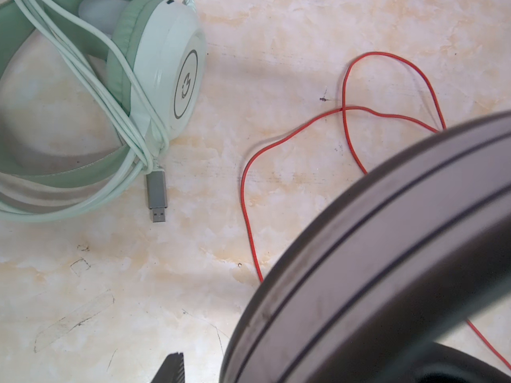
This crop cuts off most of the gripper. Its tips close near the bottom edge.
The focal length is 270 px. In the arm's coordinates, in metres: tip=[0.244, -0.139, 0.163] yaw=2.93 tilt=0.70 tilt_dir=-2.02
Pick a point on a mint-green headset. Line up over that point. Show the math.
Mint-green headset: at (160, 65)
Where the gripper would land: (189, 314)
Gap right in the image ≈ -0.029 m
Gap up in the image ≈ 0.160 m
Image right, in the arm's axes = (cos(yaw), sin(yaw)) = (cos(2.93), sin(2.93)) = (-0.978, 0.210)
Image up, in the arm's axes = (-sin(yaw), cos(yaw)) = (-0.210, -0.978)
Move = gap right · image right + gap up · image up = -0.029 · (-0.978, 0.210) + 0.160 · (-0.210, -0.978) = (-0.005, -0.163) m
Goal = tip + move = (0.244, -0.139) + (-0.005, -0.163) = (0.239, -0.302) m
Distance to move = √((-0.005)² + (-0.163)²) = 0.163 m
Lined up before the move (within 0.02 m)? 0.163 ≥ 0.02, so no
